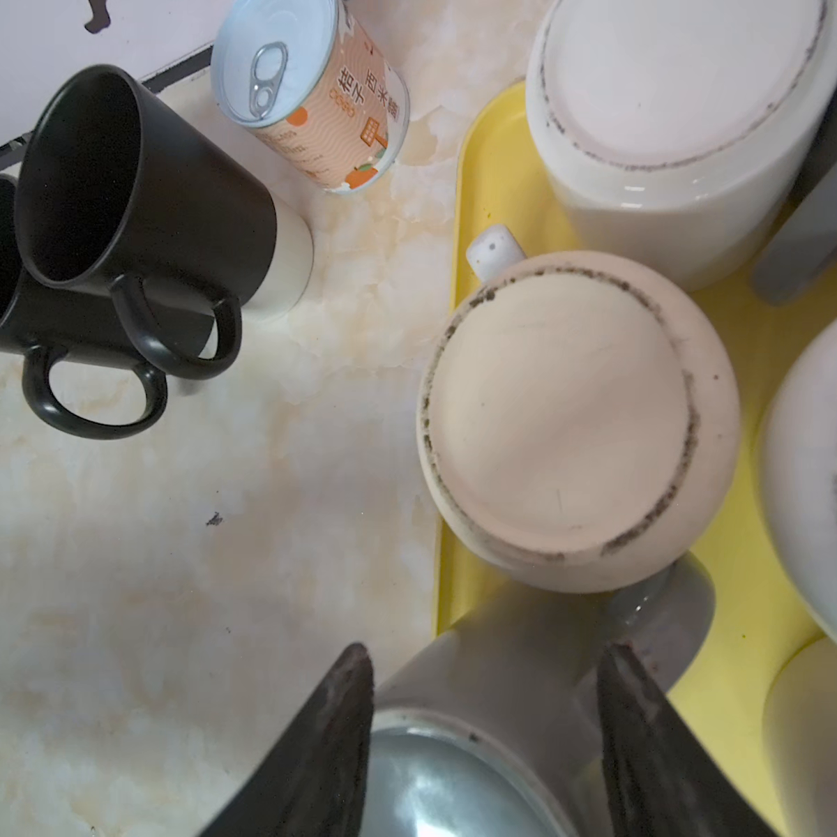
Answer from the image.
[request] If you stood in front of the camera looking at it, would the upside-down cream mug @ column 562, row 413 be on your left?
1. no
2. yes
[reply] 2.
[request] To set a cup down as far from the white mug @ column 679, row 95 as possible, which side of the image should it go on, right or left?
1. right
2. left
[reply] 2.
